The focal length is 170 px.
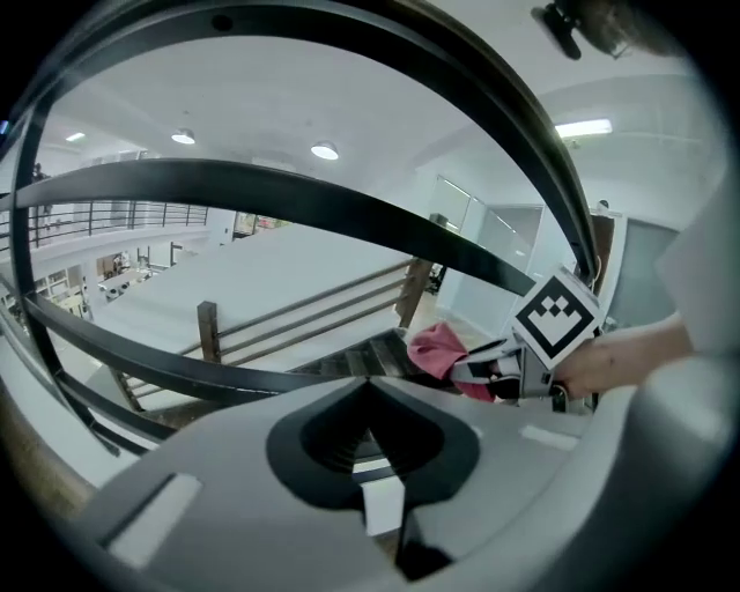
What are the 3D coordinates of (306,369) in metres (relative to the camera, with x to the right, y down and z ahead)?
(-0.593, 0.720, 1.583)

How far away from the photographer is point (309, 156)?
13.865 feet

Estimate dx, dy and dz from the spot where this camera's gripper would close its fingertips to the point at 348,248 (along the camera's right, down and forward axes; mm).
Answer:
(-172, -464, 1348)

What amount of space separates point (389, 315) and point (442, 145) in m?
1.894

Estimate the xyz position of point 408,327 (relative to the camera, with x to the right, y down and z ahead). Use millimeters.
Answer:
(434, 339, 1807)

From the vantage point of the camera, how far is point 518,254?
217.8 centimetres

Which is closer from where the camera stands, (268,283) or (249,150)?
(268,283)

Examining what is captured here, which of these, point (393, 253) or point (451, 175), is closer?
point (393, 253)

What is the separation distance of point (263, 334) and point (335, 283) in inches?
33.00

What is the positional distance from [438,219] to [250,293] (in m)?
1.803

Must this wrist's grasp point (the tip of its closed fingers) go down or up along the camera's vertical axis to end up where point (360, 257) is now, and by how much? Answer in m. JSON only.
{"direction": "up", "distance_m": 0.393}

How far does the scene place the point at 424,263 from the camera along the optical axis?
158.9 cm

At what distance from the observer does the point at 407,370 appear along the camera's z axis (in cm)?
136.9

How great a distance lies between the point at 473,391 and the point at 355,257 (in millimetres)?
1410

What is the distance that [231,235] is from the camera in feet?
17.882

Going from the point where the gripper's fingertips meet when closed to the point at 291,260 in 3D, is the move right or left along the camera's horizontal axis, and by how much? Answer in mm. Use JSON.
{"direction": "left", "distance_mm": 636}

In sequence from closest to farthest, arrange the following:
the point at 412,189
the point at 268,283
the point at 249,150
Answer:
1. the point at 268,283
2. the point at 412,189
3. the point at 249,150

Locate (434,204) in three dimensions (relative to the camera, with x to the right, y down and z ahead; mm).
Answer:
(1103, -1529, 2606)

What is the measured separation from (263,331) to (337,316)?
28.05 inches

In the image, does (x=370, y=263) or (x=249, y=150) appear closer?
(x=370, y=263)

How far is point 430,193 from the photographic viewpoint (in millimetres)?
2386

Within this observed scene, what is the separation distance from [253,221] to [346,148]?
176.86 inches

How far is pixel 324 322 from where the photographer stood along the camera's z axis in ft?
5.247

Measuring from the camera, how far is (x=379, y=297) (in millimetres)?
1680

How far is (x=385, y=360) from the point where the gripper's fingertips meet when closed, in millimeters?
1415

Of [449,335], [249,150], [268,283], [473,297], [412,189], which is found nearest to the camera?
[449,335]

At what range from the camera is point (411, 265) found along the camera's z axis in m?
1.639
